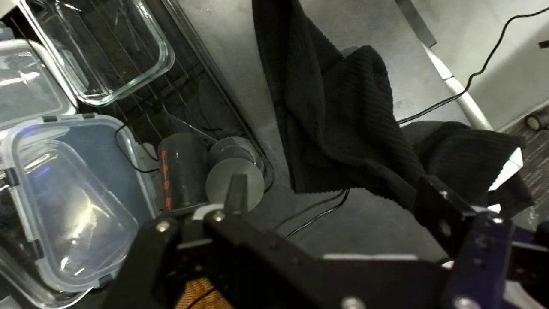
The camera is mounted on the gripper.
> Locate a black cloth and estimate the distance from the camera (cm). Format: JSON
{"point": [343, 124], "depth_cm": 42.7}
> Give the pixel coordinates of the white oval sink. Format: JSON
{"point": null}
